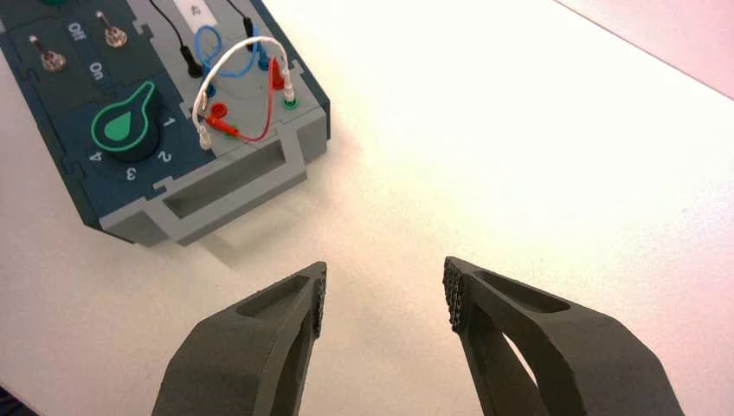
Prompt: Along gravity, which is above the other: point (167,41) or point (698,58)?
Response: Point (167,41).

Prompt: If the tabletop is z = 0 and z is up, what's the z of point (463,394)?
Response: 0.0 centimetres.

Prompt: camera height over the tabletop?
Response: 37.3 centimetres.

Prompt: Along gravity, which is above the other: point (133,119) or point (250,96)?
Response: Point (133,119).

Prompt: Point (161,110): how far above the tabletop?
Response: 8.6 centimetres.

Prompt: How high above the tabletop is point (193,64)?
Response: 9.4 centimetres.

